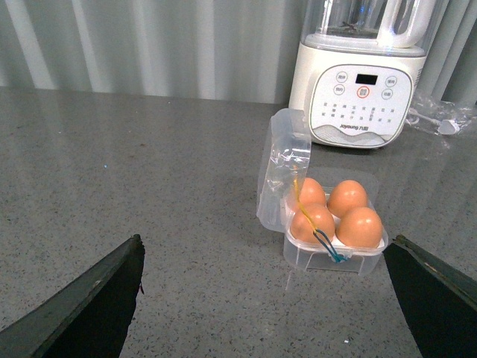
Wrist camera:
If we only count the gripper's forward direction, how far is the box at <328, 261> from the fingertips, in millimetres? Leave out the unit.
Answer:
134
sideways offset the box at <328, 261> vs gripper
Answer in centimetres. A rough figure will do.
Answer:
8 right
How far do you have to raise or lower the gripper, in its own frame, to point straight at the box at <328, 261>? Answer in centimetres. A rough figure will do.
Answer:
14 down
